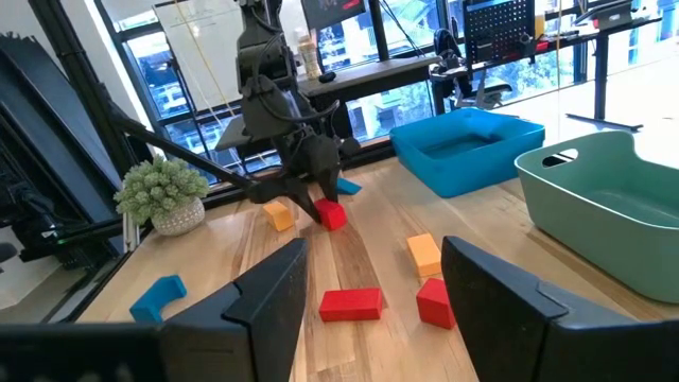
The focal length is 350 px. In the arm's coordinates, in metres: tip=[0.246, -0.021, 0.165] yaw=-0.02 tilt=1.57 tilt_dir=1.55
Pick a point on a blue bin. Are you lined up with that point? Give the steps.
Blue bin: pixel (460, 159)
Going straight down, the gripper lands: below the picture
Gap right in the picture ≈ 0.132 m
Gap up in the picture ≈ 0.387 m
Picture right, in the arm's axes = (cos(yaw), sin(yaw)) = (cos(-0.02), sin(-0.02)) = (1.000, -0.020)
Picture up, in the arm's axes = (-sin(yaw), cos(yaw)) = (0.020, 1.000)
Move = gap right * picture right + gap up * picture up = 0.132 * (1.000, -0.020) + 0.387 * (0.020, 1.000) = (0.140, 0.384) m
New position = tip + move = (0.246, -0.021) + (0.140, 0.384) = (0.386, 0.363) m
Length of the move = sqrt(0.140^2 + 0.384^2) = 0.409 m
Lined up (within 0.02 m)? 0.409 >= 0.02, so no
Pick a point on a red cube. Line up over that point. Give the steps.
Red cube: pixel (435, 309)
Going straight down, the gripper lands: below the picture
Gap right in the picture ≈ 0.032 m
Gap up in the picture ≈ 0.150 m
Picture right, in the arm's axes = (cos(yaw), sin(yaw)) = (cos(-0.02), sin(-0.02)) = (1.000, -0.020)
Picture up, in the arm's axes = (-sin(yaw), cos(yaw)) = (0.020, 1.000)
Move = gap right * picture right + gap up * picture up = 0.032 * (1.000, -0.020) + 0.150 * (0.020, 1.000) = (0.035, 0.149) m
New position = tip + move = (0.246, -0.021) + (0.035, 0.149) = (0.281, 0.128) m
Length of the move = sqrt(0.035^2 + 0.149^2) = 0.153 m
Lined up before moving (within 0.02 m)? 0.153 >= 0.02, so no
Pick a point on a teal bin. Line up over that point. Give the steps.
Teal bin: pixel (619, 223)
Going straight down, the gripper lands: below the picture
Gap right in the picture ≈ 0.179 m
Gap up in the picture ≈ 0.142 m
Picture right, in the arm's axes = (cos(yaw), sin(yaw)) = (cos(-0.02), sin(-0.02)) = (1.000, -0.020)
Picture up, in the arm's axes = (-sin(yaw), cos(yaw)) = (0.020, 1.000)
Move = gap right * picture right + gap up * picture up = 0.179 * (1.000, -0.020) + 0.142 * (0.020, 1.000) = (0.182, 0.138) m
New position = tip + move = (0.246, -0.021) + (0.182, 0.138) = (0.428, 0.117) m
Length of the move = sqrt(0.182^2 + 0.138^2) = 0.228 m
Lined up before moving (within 0.02 m)? 0.228 >= 0.02, so no
